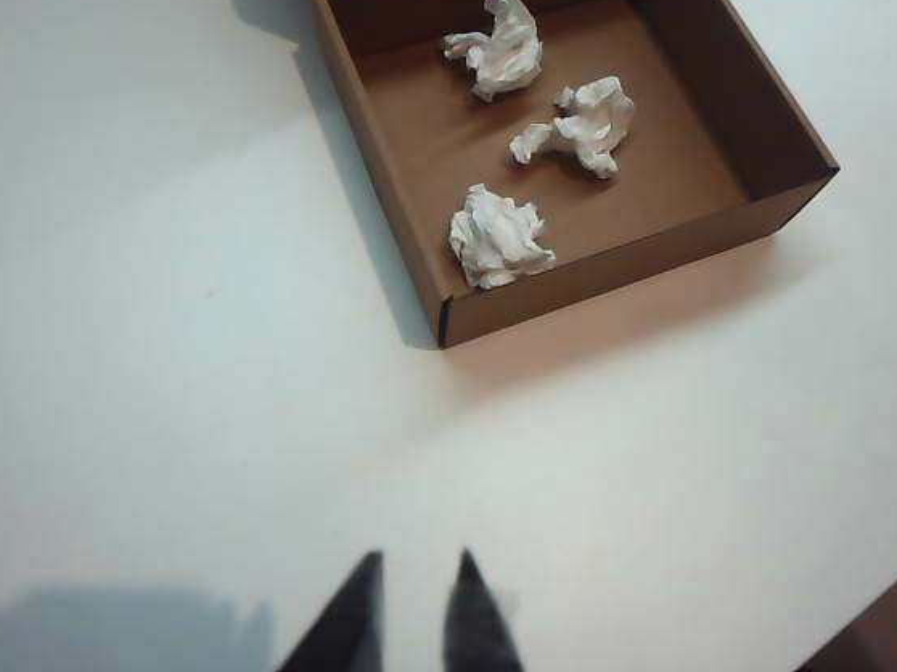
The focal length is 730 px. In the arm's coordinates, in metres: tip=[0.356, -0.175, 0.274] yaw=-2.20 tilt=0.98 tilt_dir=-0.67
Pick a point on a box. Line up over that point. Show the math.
Box: at (720, 158)
Where the gripper would land: (430, 638)
Error right in the picture ≈ 0.151 m
Error up in the picture ≈ 0.251 m
Picture right, in the arm's axes = (cos(yaw), sin(yaw)) = (cos(-2.20), sin(-2.20)) = (-0.589, -0.808)
Picture up, in the arm's axes = (-sin(yaw), cos(yaw)) = (0.808, -0.589)
Move = error right * picture right + error up * picture up = 0.151 * (-0.589, -0.808) + 0.251 * (0.808, -0.589) = (0.114, -0.270) m
New position = tip + move = (0.356, -0.175) + (0.114, -0.270) = (0.470, -0.445) m
Distance to move = sqrt(0.114^2 + (-0.270)^2) = 0.293 m
Already lined up (within 0.02 m)? 0.293 >= 0.02, so no
